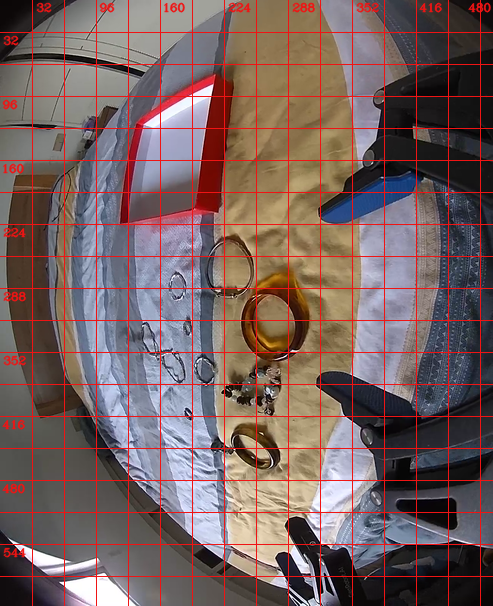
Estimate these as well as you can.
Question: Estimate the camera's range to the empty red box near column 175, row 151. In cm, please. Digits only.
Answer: 30.0

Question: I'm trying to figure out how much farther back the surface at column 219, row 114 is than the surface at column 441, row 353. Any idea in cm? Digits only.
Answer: 7.8

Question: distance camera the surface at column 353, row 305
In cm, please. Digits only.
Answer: 19.1

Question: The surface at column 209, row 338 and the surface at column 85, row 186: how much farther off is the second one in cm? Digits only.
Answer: 45.5

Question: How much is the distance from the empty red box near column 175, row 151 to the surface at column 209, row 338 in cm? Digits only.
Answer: 29.3

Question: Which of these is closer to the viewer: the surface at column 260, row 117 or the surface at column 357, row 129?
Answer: surface at column 357, row 129

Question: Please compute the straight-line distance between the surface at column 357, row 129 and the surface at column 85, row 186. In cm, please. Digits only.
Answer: 111.8

